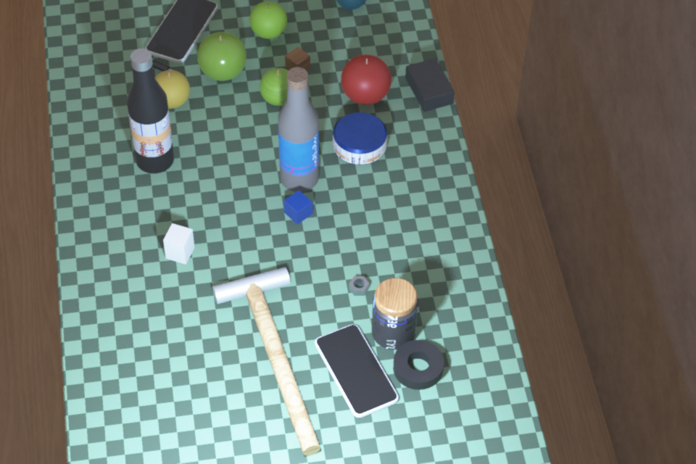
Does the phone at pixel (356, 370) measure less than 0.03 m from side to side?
No.

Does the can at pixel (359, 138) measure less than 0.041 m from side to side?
No.

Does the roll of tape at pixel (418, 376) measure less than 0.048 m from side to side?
No.

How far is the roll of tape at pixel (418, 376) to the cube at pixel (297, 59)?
Somewhere around 0.62 m.

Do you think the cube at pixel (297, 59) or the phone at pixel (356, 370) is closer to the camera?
I'd say the phone.

